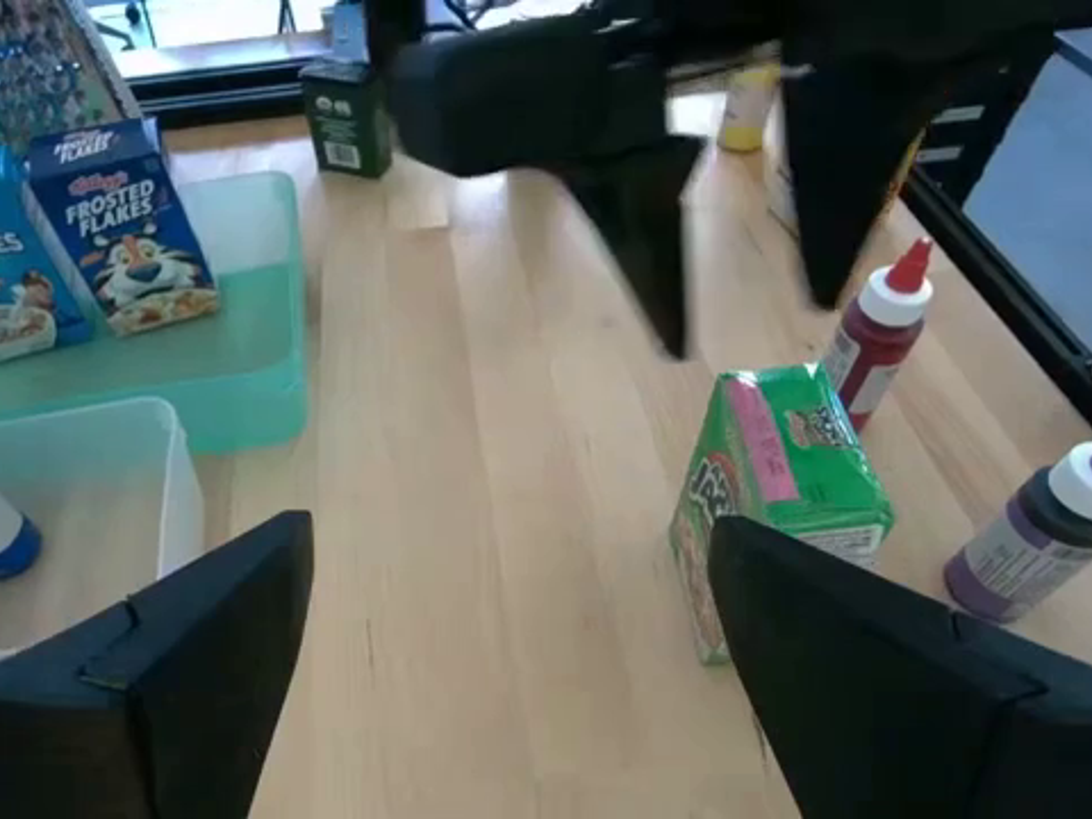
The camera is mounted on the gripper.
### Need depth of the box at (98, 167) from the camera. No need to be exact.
Its depth is about 41 centimeters.

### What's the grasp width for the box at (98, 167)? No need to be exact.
I'd estimate 7 centimeters.

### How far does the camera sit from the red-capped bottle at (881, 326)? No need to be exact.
34 centimeters, roughly.

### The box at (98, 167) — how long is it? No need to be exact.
About 13 centimeters, I think.

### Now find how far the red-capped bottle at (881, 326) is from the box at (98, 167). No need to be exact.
Best guess: 41 centimeters.

